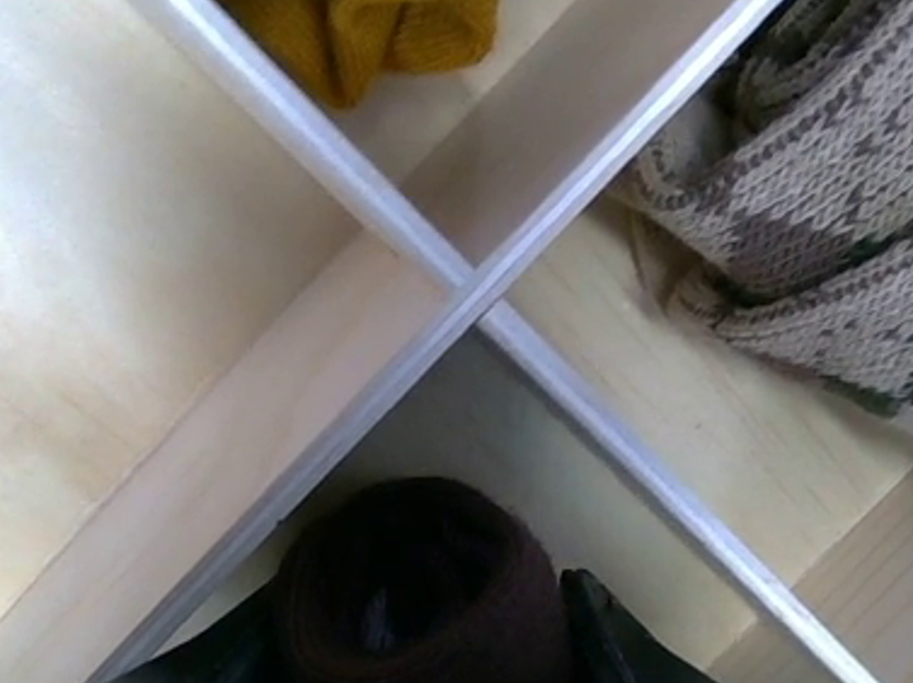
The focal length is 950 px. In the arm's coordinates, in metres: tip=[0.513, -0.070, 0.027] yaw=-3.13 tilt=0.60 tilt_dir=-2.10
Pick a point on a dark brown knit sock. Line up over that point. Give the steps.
Dark brown knit sock: pixel (420, 606)
Going straight down, the gripper lands at: (440, 586)
Gap right in the picture ≈ -0.009 m
Gap up in the picture ≈ 0.007 m, ignoring height (the point only appears below the landing spot because of the viewpoint)
Picture right, in the arm's axes = (cos(yaw), sin(yaw)) = (cos(-3.13), sin(-3.13)) = (-1.000, -0.012)
Picture up, in the arm's axes = (-sin(yaw), cos(yaw)) = (0.012, -1.000)
Move = gap right × picture right + gap up × picture up = -0.009 × (-1.000, -0.012) + 0.007 × (0.012, -1.000) = (0.009, -0.007) m
New position = tip + move = (0.513, -0.070) + (0.009, -0.007) = (0.522, -0.077) m
Length of the move = √(0.009² + (-0.007)²) = 0.011 m
Already lined up (within 0.02 m)? 0.011 < 0.02, so yes
